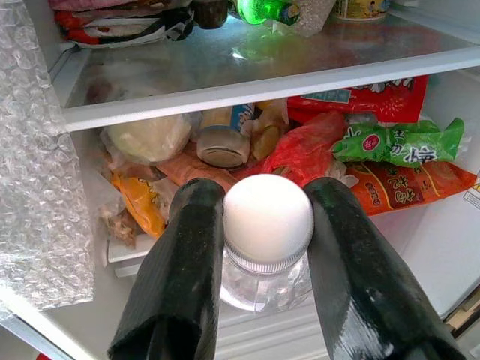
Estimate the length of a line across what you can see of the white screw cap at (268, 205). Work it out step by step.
Real size: about 2.7 cm
Edges: (268, 174), (268, 263)
Size in pixels = 263 - 174 = 89 px
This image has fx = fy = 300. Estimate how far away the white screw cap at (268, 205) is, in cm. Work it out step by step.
Distance from the camera = focal length * real size / size in pixels = 300 * 2.7 / 89 = 9.1 cm
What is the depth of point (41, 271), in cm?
21.9
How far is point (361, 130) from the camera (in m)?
0.420
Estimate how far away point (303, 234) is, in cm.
8.7
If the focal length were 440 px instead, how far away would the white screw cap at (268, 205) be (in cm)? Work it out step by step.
Distance from the camera = focal length * real size / size in pixels = 440 * 2.7 / 89 = 13.3 cm
